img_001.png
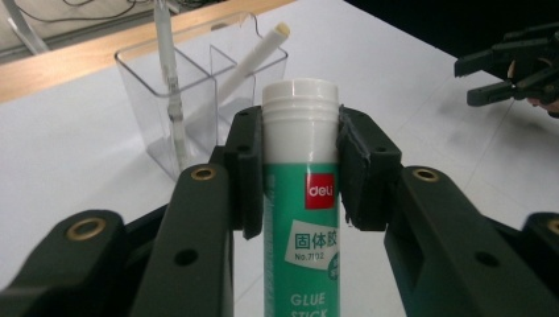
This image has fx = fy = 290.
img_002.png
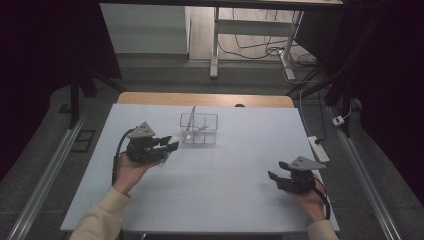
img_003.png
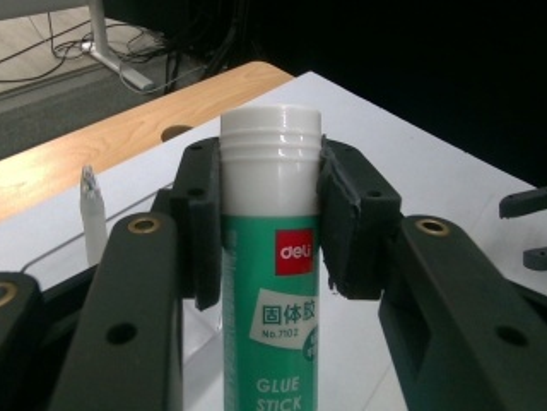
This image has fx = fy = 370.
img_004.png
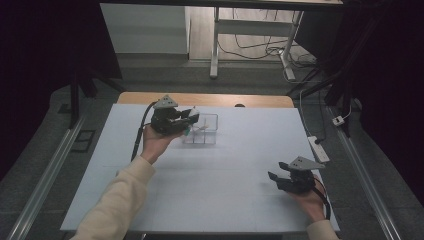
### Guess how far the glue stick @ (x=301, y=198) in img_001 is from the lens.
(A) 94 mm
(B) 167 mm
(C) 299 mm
(A)

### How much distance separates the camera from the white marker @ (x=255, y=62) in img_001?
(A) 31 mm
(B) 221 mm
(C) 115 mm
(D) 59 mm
(B)

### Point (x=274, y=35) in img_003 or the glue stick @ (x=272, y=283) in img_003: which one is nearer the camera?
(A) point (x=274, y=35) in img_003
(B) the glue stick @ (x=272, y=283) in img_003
(B)

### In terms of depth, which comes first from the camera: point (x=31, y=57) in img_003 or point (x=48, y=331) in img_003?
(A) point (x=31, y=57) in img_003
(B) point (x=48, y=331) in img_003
(B)

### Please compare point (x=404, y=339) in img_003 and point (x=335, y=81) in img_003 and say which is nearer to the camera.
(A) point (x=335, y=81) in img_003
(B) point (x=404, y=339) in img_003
(B)

